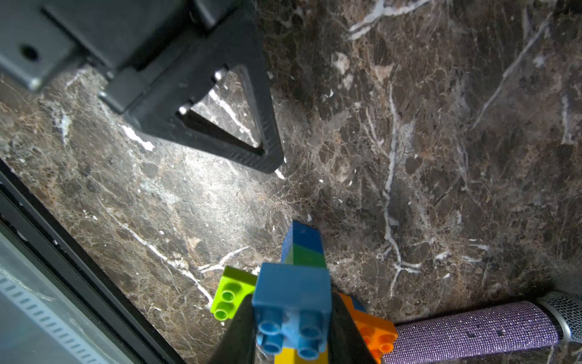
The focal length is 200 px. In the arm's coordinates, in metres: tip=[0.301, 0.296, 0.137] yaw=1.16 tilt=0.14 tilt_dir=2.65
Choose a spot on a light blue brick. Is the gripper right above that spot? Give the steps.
Light blue brick: at (292, 302)
Going straight down, the gripper lands at: (289, 303)
Offset right in the picture ≈ 0.001 m
Offset up in the picture ≈ 0.013 m
Picture right, in the arm's axes = (cos(yaw), sin(yaw)) = (cos(1.16), sin(1.16)) = (0.399, 0.917)
Picture up, in the arm's axes = (-sin(yaw), cos(yaw)) = (-0.917, 0.399)
Move = offset right × picture right + offset up × picture up = 0.001 × (0.399, 0.917) + 0.013 × (-0.917, 0.399) = (-0.012, 0.006) m
Goal = tip + move = (0.301, 0.296) + (-0.012, 0.006) = (0.289, 0.302) m
Length of the move = √((-0.012)² + 0.006²) = 0.013 m
Lined up (within 0.02 m)? 0.013 < 0.02, so yes
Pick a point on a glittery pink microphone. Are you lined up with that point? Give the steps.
Glittery pink microphone: at (472, 328)
Going straight down, the gripper lands at: (289, 303)
Offset right in the picture ≈ 0.213 m
Offset up in the picture ≈ -0.141 m
Picture right, in the arm's axes = (cos(yaw), sin(yaw)) = (cos(1.16), sin(1.16)) = (0.399, 0.917)
Picture up, in the arm's axes = (-sin(yaw), cos(yaw)) = (-0.917, 0.399)
Move = offset right × picture right + offset up × picture up = 0.213 × (0.399, 0.917) + (-0.141) × (-0.917, 0.399) = (0.214, 0.139) m
Goal = tip + move = (0.301, 0.296) + (0.214, 0.139) = (0.515, 0.435) m
Length of the move = √(0.214² + 0.139²) = 0.255 m
Lined up (within 0.02 m)? 0.255 ≥ 0.02, so no
